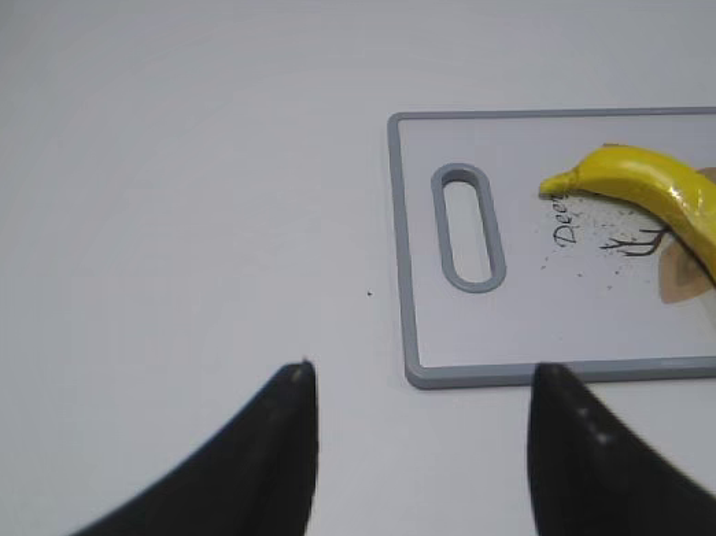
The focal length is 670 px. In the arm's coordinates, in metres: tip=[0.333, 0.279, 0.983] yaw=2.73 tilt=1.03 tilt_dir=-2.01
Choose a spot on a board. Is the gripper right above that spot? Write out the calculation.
Board: at (520, 365)
Spot straight below the gripper: below the image
Gap right in the image ≈ 0.069 m
Gap up in the image ≈ 0.128 m
Image right, in the arm's axes = (cos(yaw), sin(yaw)) = (cos(2.73), sin(2.73)) = (-0.916, 0.400)
Image up, in the arm's axes = (-sin(yaw), cos(yaw)) = (-0.400, -0.916)
Move = gap right × image right + gap up × image up = 0.069 × (-0.916, 0.400) + 0.128 × (-0.400, -0.916) = (-0.114, -0.090) m
New position = tip + move = (0.333, 0.279) + (-0.114, -0.090) = (0.219, 0.189) m
Length of the move = √((-0.114)² + (-0.090)²) = 0.145 m
Lined up (within 0.02 m)? 0.145 ≥ 0.02, so no
